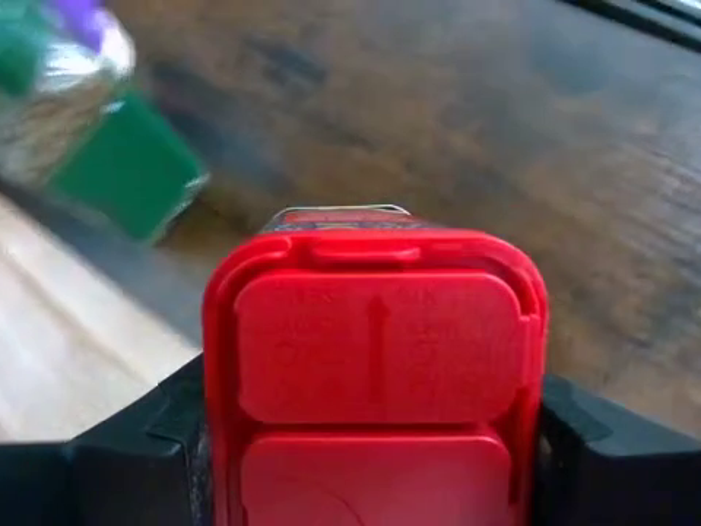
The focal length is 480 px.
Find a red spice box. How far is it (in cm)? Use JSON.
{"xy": [374, 383], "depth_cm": 6.6}
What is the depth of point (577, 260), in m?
0.17
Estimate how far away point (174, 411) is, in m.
0.07
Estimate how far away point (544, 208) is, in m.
0.18
